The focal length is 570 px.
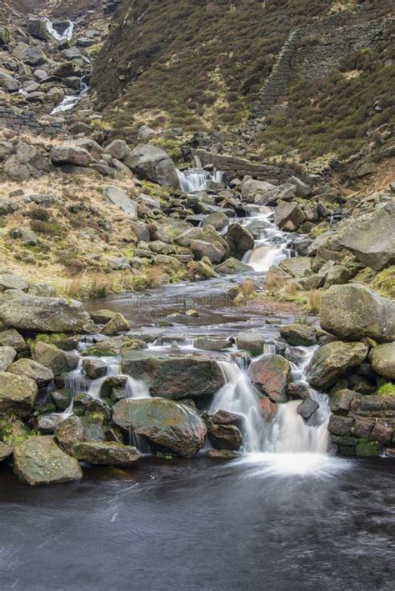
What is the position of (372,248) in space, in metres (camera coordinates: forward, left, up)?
(15.40, -4.71, 1.26)

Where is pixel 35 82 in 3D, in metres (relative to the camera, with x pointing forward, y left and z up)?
(58.12, 16.52, 21.74)

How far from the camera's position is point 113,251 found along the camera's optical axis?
72.0ft

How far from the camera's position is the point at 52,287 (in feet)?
56.1

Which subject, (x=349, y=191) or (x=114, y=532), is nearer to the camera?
(x=114, y=532)

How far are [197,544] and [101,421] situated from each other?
3125 millimetres

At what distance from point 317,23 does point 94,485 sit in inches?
1839

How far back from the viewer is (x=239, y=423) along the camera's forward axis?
955 cm

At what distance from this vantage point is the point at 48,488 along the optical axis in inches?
313

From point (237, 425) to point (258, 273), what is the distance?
12.7 m

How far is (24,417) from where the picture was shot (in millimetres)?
9312

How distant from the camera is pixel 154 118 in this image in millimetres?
43938

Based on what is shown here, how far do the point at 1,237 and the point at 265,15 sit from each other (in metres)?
39.9

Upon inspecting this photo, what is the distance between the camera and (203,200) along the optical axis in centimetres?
2995

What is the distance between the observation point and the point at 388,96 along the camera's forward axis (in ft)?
113

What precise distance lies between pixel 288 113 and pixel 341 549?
3791cm

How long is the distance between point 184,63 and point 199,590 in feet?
161

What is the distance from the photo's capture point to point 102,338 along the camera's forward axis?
11797 millimetres

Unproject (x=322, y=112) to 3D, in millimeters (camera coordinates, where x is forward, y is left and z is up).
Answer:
(38219, -8347, 12283)

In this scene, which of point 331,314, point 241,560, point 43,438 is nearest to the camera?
point 241,560

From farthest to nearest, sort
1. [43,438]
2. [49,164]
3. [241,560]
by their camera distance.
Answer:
[49,164]
[43,438]
[241,560]

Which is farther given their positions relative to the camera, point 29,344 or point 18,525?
point 29,344

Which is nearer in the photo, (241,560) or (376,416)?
(241,560)
